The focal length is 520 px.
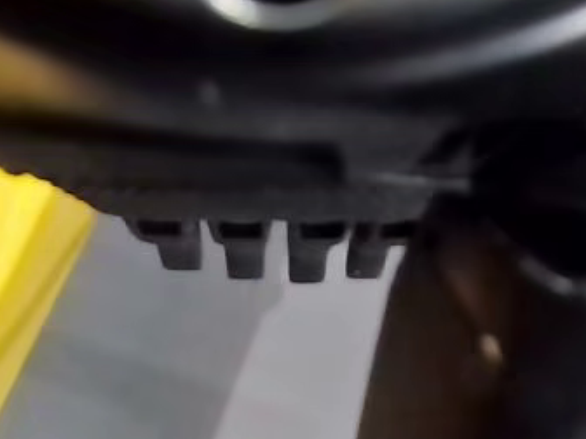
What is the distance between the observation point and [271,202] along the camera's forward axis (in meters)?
0.07

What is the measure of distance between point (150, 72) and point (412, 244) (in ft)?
0.12

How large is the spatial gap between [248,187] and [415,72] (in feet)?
0.07

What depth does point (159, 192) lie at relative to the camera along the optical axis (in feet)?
0.22

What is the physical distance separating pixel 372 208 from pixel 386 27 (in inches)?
1.11

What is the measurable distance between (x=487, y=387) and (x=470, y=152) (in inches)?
0.95

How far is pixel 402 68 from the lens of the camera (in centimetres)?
5.0

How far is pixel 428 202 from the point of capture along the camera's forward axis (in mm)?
64

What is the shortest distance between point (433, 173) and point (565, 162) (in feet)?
0.04

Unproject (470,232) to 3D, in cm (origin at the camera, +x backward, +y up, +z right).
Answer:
(-5.5, -0.1, 1.8)

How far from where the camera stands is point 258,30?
1.96 inches

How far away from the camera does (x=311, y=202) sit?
2.82 inches

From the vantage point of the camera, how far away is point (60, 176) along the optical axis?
0.207 feet

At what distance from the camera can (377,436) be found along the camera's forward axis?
0.07 metres

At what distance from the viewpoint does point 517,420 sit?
0.145 ft

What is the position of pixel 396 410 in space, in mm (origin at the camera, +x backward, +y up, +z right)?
(-61, -23, 13)

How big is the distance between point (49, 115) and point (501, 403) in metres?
0.05

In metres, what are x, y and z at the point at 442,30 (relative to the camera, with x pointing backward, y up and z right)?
(-0.049, 0.016, 0.013)
